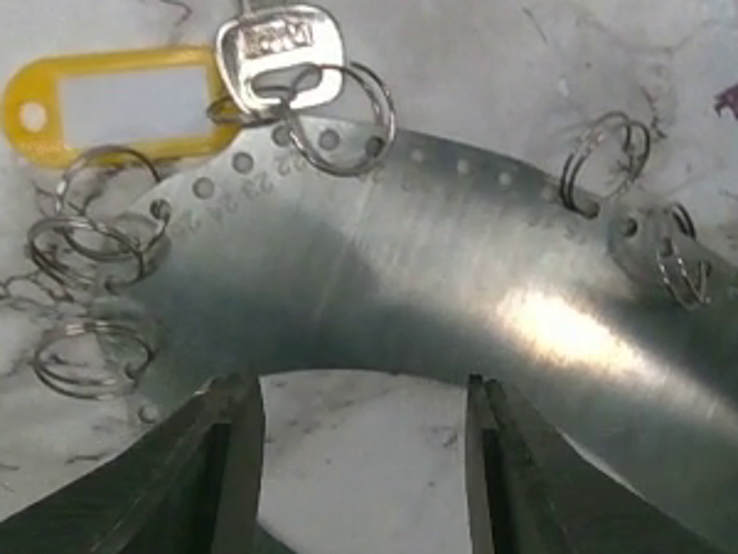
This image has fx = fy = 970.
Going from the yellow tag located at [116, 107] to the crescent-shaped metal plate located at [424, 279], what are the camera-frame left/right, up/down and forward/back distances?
6.3 centimetres to the right, 3.5 centimetres down, 1.2 centimetres forward
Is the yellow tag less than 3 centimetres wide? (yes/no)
yes
